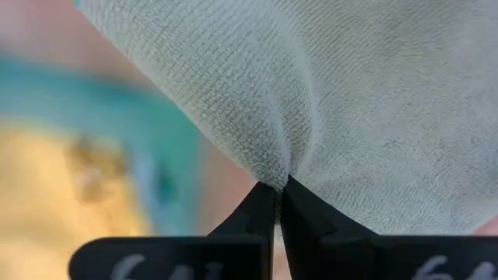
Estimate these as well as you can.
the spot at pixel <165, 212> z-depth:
8.4 inches.
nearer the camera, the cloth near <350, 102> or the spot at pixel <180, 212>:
The cloth near <350, 102>.
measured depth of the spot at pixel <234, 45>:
3.9 inches.
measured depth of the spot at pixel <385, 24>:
4.9 inches.
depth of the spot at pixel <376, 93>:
5.5 inches.
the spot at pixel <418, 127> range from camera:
5.9 inches.
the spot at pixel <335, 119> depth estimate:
5.5 inches.
